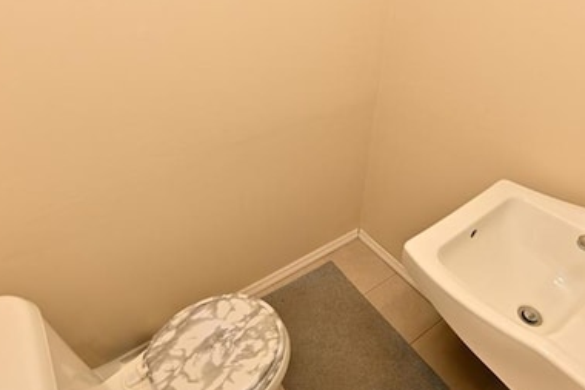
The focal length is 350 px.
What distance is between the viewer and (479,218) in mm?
838

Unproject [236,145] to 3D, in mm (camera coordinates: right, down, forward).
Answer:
(-159, -141, 1092)

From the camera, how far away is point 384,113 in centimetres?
130

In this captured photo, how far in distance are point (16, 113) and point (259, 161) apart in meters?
0.60

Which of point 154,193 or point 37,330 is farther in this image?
point 154,193

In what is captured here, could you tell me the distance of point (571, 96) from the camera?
29.9 inches

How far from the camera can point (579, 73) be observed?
2.40 ft

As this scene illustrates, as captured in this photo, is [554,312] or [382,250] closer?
[554,312]

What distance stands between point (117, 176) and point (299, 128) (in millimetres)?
556

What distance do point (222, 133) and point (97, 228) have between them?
0.42 meters

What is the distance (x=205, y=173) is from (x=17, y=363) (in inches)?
24.1

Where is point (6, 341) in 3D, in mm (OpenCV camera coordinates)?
(-510, 269, 664)

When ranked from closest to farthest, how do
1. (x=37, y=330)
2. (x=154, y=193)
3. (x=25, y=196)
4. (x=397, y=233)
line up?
(x=37, y=330) < (x=25, y=196) < (x=154, y=193) < (x=397, y=233)

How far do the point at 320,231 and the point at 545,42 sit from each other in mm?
1045

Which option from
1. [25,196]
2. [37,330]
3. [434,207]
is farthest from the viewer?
[434,207]

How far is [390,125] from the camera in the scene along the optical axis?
1.29m

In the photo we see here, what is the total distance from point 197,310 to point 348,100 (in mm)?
845

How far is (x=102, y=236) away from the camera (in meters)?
0.99

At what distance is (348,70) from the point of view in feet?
3.84

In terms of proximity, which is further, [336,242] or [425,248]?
[336,242]

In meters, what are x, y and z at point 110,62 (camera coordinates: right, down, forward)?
(-0.38, -0.27, 0.80)

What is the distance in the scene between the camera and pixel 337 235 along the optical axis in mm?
1665

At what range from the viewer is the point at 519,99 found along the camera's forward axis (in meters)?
0.86
